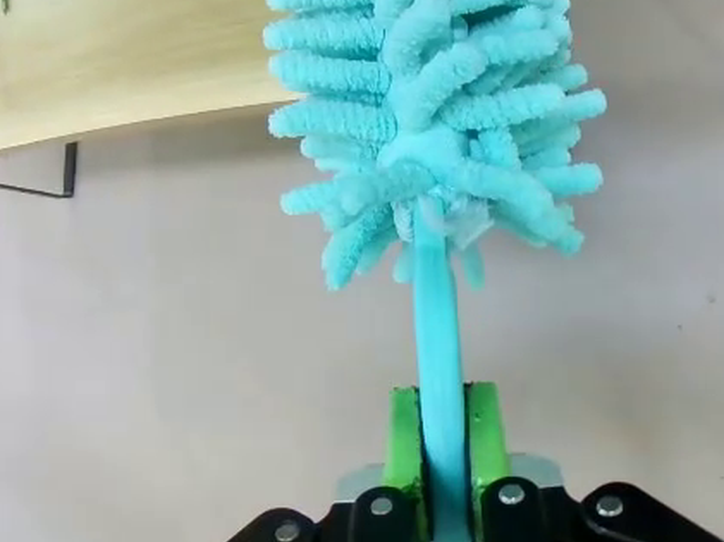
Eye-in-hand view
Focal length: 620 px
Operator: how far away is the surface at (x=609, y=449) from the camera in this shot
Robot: It's roughly 0.355 m from the lens.
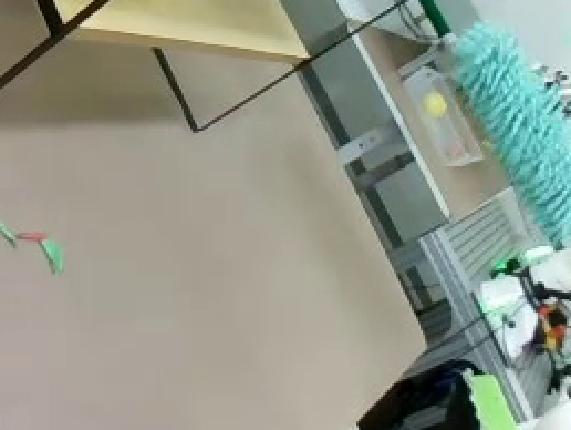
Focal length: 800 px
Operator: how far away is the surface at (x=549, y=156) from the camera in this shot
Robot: It's roughly 0.906 m from the lens.
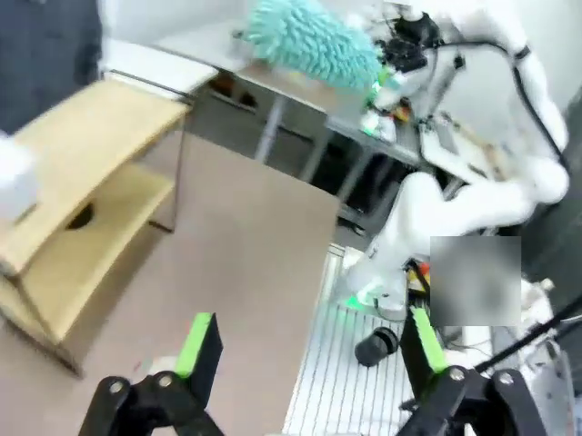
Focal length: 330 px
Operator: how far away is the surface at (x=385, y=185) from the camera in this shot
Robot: It's roughly 2.385 m from the lens.
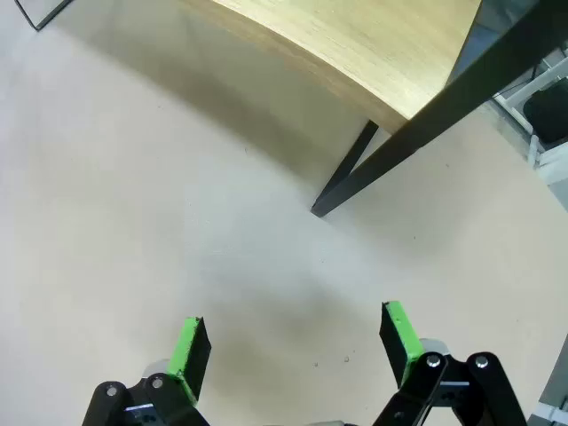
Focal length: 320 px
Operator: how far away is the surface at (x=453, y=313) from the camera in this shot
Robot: It's roughly 0.267 m from the lens.
